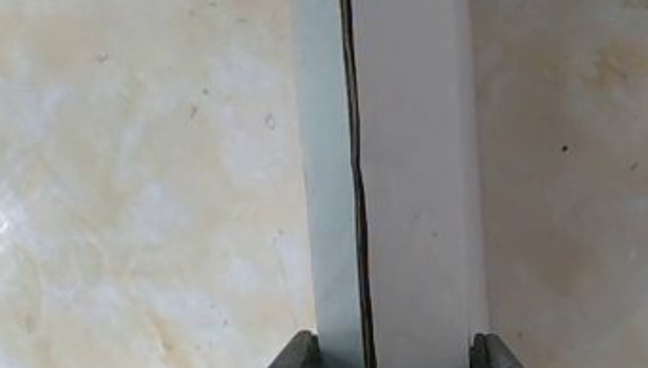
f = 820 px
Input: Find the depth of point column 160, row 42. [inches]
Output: I'd say 9.0 inches.
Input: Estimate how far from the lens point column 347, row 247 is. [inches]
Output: Close to 4.6 inches.
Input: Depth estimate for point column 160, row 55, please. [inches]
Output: 9.1 inches.
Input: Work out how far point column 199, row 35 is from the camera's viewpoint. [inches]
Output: That's 8.9 inches.
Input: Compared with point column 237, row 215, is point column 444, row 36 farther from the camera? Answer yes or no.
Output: No.
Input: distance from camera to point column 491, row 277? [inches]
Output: Looks like 8.0 inches.
